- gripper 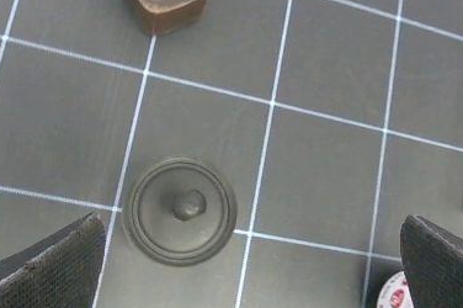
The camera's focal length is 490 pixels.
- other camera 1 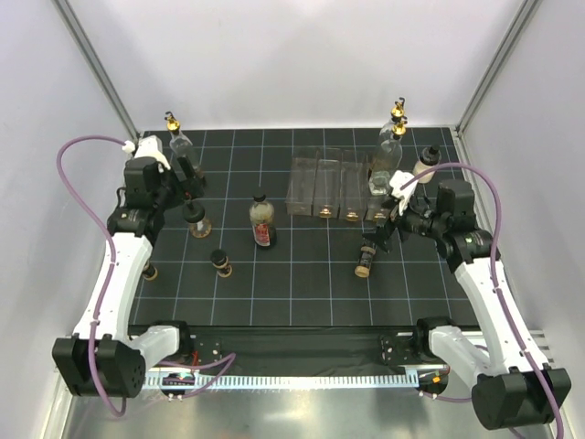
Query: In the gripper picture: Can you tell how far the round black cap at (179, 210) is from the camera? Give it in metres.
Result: 0.225
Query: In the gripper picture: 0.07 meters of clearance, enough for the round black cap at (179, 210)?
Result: yes
